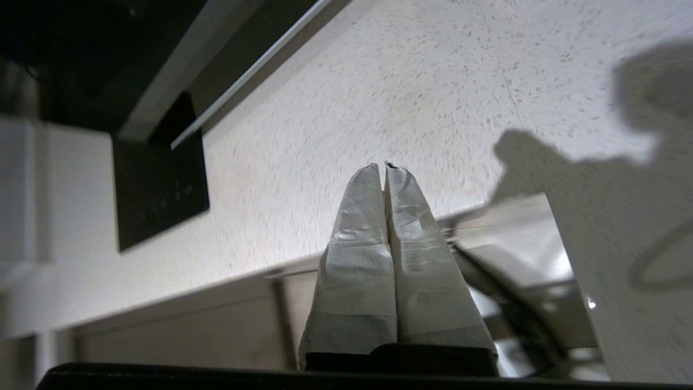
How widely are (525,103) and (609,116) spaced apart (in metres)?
0.053

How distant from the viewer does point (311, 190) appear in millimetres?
374

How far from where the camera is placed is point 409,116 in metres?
0.310

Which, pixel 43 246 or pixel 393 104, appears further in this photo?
pixel 43 246

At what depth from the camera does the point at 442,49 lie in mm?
296

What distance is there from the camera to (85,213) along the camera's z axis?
0.769 metres

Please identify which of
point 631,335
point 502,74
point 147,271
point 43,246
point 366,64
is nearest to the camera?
point 631,335

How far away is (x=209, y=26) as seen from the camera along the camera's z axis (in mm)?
327

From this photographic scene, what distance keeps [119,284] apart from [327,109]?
22.21 inches

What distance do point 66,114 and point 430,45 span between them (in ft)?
1.297

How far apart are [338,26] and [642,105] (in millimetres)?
273

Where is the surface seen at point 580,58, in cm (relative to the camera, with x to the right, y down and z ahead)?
(15.9, -9.5, 23.7)

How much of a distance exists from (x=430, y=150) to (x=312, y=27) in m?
0.203

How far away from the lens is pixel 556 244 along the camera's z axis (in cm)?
24.1

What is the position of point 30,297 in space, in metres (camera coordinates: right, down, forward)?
(-0.937, 0.294, 1.012)

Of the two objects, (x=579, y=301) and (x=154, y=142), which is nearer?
(x=579, y=301)

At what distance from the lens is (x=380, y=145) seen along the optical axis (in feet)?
1.070

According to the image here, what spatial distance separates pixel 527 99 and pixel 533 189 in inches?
2.60

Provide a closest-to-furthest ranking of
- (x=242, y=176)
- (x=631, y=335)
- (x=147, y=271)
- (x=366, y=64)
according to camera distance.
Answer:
1. (x=631, y=335)
2. (x=366, y=64)
3. (x=242, y=176)
4. (x=147, y=271)

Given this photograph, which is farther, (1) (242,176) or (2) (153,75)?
(1) (242,176)

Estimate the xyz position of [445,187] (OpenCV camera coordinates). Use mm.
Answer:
(80, -8, 288)

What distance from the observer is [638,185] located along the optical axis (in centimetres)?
21.5

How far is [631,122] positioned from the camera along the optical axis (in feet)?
0.717
